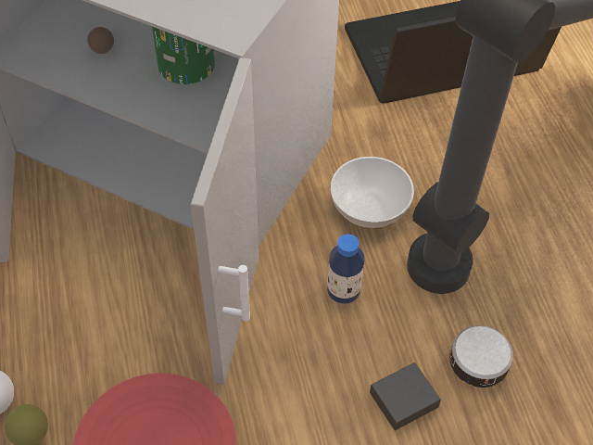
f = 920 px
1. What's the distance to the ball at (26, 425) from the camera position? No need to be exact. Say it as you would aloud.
One hundred twenty centimetres
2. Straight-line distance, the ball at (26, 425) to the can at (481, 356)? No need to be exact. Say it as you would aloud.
Sixty-two centimetres
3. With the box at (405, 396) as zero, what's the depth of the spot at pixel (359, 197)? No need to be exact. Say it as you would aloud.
Twenty-three centimetres
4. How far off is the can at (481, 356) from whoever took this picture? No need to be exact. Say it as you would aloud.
One hundred twenty-nine centimetres
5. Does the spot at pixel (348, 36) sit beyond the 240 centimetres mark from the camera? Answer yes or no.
No
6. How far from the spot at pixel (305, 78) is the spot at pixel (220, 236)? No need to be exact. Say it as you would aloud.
Thirty-six centimetres
